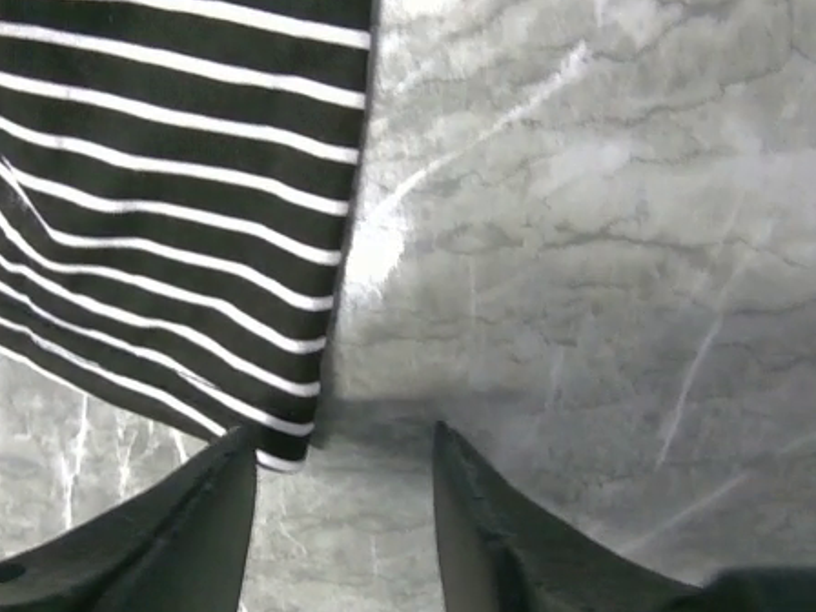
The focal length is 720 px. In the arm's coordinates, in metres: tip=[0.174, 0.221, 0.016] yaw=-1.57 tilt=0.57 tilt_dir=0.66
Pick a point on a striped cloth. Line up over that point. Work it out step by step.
Striped cloth: at (81, 133)
Going straight down, the gripper lands at: (358, 428)
Error right in the picture ~ -0.059 m
Error up in the picture ~ 0.061 m
Picture right, in the arm's axes = (cos(yaw), sin(yaw)) = (cos(-1.57), sin(-1.57)) = (0.001, -1.000)
Picture up, in the arm's axes = (-sin(yaw), cos(yaw)) = (1.000, 0.001)
Move = error right * picture right + error up * picture up = -0.059 * (0.001, -1.000) + 0.061 * (1.000, 0.001) = (0.061, 0.059) m
Goal = tip + move = (0.174, 0.221) + (0.061, 0.059) = (0.235, 0.280) m
Distance to move = sqrt(0.061**2 + 0.059**2) = 0.085 m
Lined up before moving (within 0.02 m)? 0.085 >= 0.02, so no
